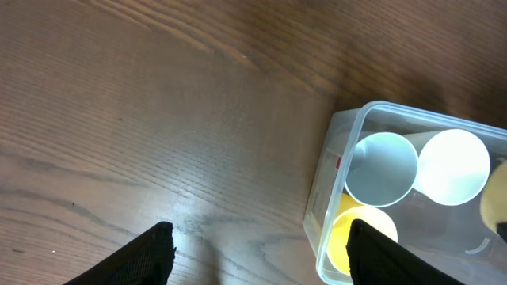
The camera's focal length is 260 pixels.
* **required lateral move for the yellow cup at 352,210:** Right.
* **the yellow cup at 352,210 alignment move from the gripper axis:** 4 inches right, then 5 inches down.
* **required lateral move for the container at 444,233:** Right.
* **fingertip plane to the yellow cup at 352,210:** 6 inches.
